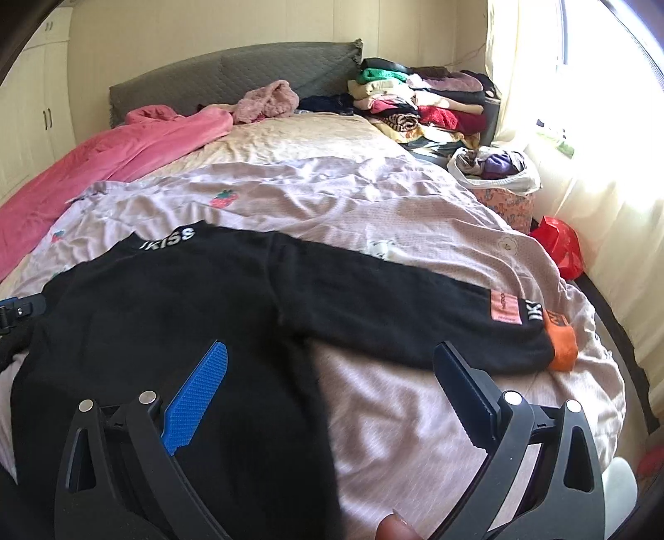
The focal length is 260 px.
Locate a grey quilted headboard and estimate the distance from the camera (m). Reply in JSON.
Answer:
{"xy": [231, 71], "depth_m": 1.377}

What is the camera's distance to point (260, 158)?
2.231 feet

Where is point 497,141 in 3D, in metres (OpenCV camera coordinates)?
(1.074, -0.838, 1.210)

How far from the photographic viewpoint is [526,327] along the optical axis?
0.216m

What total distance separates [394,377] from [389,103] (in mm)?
1600

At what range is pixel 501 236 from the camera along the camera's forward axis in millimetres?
329

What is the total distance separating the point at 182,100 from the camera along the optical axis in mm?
1403

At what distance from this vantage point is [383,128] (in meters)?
1.328

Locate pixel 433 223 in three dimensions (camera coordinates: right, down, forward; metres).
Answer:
(0.162, -0.077, 0.372)

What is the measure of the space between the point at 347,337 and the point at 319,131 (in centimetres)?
101.5

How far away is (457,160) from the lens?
1229 millimetres

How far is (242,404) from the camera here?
16.8cm

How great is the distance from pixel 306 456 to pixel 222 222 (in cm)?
34.0

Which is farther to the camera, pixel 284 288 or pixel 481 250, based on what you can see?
pixel 481 250

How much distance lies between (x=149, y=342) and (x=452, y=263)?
363 mm

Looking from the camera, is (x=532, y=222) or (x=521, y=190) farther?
(x=532, y=222)

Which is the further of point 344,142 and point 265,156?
point 344,142

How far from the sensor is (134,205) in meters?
0.411
